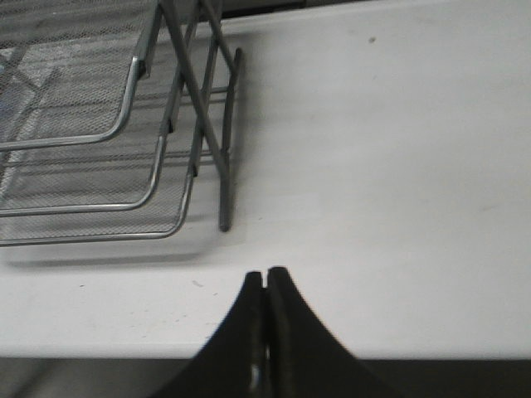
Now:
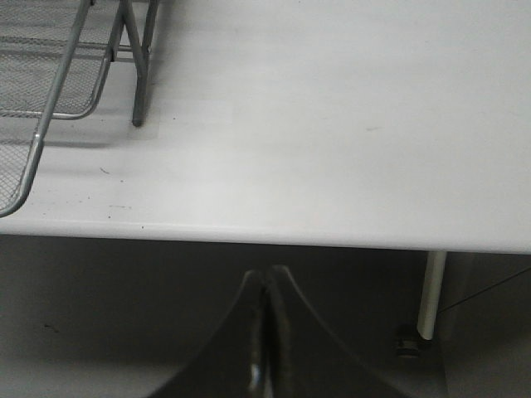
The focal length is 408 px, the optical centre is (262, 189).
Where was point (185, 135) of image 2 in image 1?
[273, 236]
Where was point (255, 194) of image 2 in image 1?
[358, 297]
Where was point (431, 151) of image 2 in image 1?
out of view
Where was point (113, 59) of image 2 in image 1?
[195, 174]
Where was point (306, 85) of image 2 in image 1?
[395, 164]
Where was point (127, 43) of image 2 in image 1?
[207, 148]
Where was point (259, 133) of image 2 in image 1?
[351, 225]
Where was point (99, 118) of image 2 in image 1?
[187, 227]
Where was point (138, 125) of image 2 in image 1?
[225, 230]
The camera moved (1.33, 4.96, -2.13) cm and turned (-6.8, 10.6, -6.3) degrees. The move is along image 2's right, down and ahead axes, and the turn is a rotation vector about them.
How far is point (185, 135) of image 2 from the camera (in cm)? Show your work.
In image 1: (273, 236)
Lens distortion: small
Corrected for the turn = (273, 236) rotated by (6.8, -10.6, 6.3) degrees = (195, 184)
Disparity in y = 184 - 135 = 49 px
Pixels from centre = 184 - 189 = -5 px
Depth = (focal length × move down - pixels from centre × move ahead) / disparity = (408 × 4.96 - (-5) × (-2.13)) / 49 = (2023.68 - 10.65) / 49 = 2013.03 / 49 = 41.1 cm
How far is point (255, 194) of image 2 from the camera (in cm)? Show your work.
In image 1: (358, 297)
Lens distortion: small
Corrected for the turn = (358, 297) rotated by (6.8, -10.6, 6.3) degrees = (270, 250)
Disparity in y = 250 - 194 = 56 px
Pixels from centre = 250 - 189 = 61 px
Depth = (focal length × move down - pixels from centre × move ahead) / disparity = (408 × 4.96 - 61 × (-2.13)) / 56 = (2023.68 - (-129.93)) / 56 = 2153.61 / 56 = 38.5 cm
